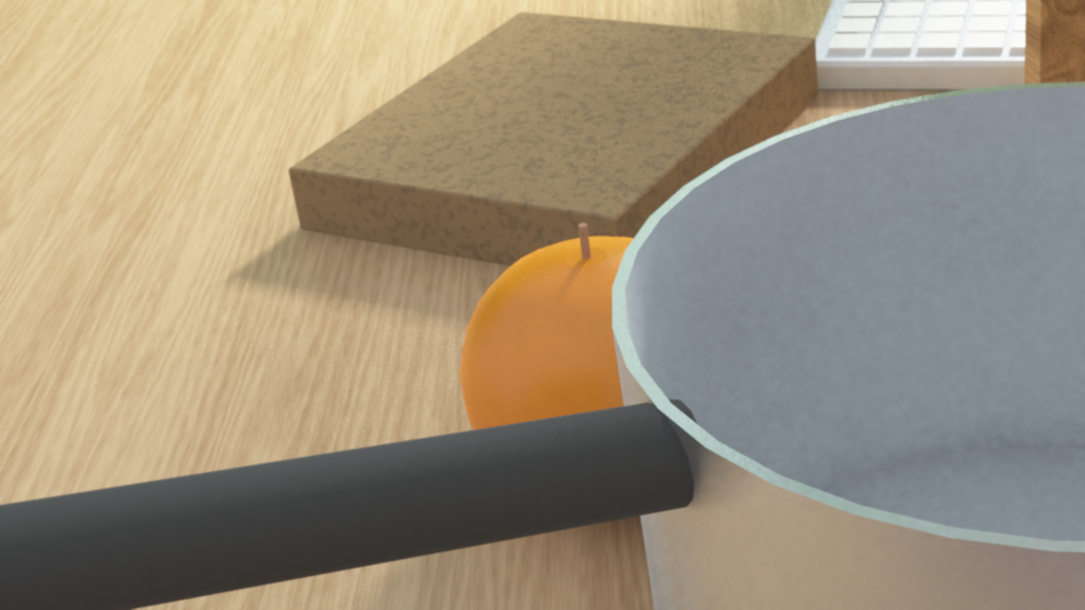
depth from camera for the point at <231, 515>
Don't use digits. Twelve inches.
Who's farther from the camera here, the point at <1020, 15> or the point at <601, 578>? The point at <1020, 15>.
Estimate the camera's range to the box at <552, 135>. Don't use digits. Twenty-seven inches.
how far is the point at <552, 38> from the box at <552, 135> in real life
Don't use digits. Four inches.
